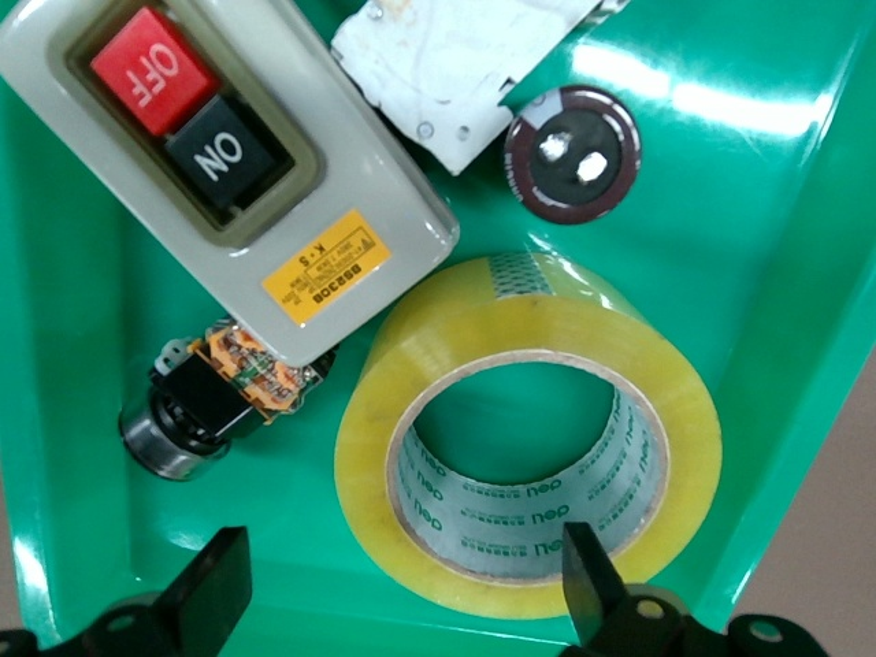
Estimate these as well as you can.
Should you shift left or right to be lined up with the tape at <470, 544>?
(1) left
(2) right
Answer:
2
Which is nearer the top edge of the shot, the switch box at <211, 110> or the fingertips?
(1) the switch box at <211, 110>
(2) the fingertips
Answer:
1
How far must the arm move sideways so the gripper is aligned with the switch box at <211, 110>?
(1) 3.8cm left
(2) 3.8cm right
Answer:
1
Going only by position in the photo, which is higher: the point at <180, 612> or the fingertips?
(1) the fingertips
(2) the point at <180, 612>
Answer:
1
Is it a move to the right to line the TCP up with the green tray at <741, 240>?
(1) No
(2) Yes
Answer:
2
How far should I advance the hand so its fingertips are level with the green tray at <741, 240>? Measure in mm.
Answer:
18mm
